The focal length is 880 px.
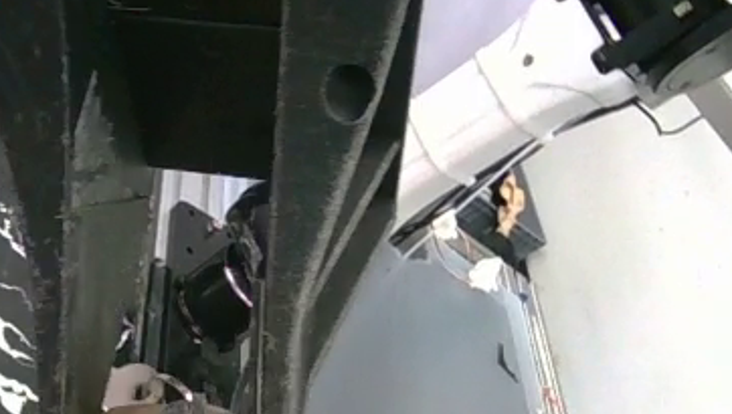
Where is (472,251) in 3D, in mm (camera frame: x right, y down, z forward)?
(122, 55, 1083)

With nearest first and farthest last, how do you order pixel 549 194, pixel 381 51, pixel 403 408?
1. pixel 381 51
2. pixel 403 408
3. pixel 549 194

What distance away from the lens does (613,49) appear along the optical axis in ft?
1.58

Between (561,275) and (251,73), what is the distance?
2.98 meters

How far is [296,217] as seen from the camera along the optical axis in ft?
0.50

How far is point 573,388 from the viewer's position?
111.43 inches

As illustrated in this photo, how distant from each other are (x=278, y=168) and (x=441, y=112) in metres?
0.39

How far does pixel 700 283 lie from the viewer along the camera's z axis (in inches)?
108.18

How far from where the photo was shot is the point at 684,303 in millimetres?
2744

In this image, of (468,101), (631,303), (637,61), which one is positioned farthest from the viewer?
(631,303)

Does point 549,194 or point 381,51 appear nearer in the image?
point 381,51

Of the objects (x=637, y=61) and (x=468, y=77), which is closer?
(x=637, y=61)

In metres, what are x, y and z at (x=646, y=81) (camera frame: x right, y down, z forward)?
(0.140, -0.062, 0.487)

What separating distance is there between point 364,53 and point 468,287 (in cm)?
90.1

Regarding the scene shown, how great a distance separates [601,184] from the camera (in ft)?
10.32

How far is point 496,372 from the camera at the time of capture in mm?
968

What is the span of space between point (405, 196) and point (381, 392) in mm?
283

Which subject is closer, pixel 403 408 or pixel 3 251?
pixel 3 251

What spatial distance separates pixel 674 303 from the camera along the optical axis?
276.1 centimetres

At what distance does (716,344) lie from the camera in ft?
8.62

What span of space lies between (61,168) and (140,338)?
1.558ft

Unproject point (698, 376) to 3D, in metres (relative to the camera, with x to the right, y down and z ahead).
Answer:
(0.923, 0.486, 2.608)

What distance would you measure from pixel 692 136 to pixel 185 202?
8.488ft
